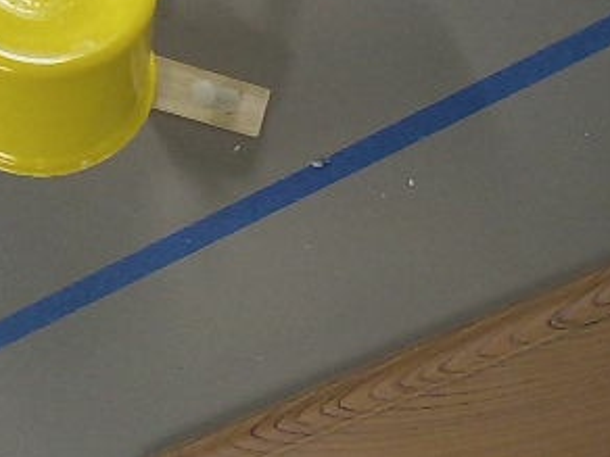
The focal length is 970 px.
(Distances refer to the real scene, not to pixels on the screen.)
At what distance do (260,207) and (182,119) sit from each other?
4.5cm

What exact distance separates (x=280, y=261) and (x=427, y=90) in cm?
8.5

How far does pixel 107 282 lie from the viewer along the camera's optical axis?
378mm

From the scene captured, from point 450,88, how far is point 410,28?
0.090 feet

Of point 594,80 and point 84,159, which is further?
point 594,80

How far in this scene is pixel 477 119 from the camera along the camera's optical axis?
35.8cm

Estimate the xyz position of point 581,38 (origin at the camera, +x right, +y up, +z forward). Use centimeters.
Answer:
(10.2, 7.0, 35.2)

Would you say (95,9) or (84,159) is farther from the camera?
(84,159)

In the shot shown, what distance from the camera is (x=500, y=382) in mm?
348

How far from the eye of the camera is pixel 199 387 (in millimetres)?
375

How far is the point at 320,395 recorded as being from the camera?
1.183 feet

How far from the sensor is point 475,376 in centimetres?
34.9

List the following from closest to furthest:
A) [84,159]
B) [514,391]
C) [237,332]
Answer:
[84,159], [514,391], [237,332]

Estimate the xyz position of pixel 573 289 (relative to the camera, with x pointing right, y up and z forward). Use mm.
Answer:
(96, -21, 349)

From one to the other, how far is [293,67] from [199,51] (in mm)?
37

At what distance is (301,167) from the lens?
367 mm

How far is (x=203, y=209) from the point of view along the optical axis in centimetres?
37.2

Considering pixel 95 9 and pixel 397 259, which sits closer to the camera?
pixel 95 9

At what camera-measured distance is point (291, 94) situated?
1.201 ft

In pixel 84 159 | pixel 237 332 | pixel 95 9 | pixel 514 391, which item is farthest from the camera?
pixel 237 332

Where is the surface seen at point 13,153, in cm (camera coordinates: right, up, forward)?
(-9.2, 2.4, 30.8)

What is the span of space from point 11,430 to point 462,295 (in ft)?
0.59

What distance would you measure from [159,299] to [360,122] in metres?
0.10
